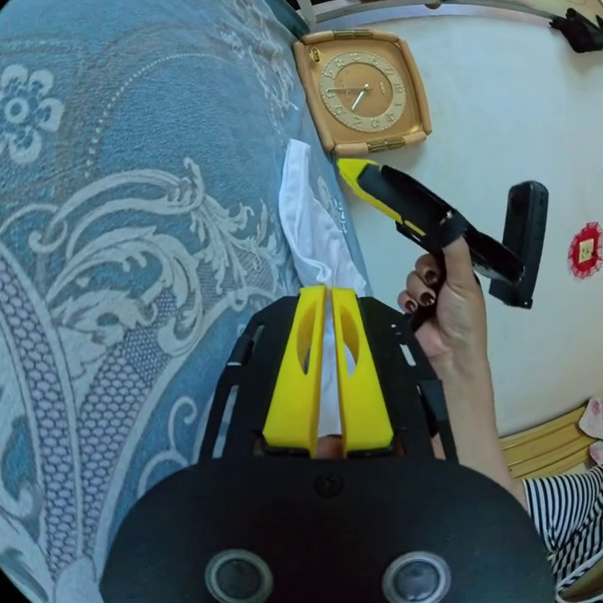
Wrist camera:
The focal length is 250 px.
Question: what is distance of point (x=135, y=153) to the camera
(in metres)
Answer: Depth: 0.071 metres.

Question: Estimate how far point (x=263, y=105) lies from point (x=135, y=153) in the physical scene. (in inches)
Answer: About 7.9 inches apart.

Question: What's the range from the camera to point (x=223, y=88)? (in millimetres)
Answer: About 136 millimetres.

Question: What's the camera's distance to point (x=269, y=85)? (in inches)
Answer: 9.2 inches or so.

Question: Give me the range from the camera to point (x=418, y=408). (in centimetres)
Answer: Somewhere near 6.5 centimetres.

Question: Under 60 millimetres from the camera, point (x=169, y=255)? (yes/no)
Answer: no

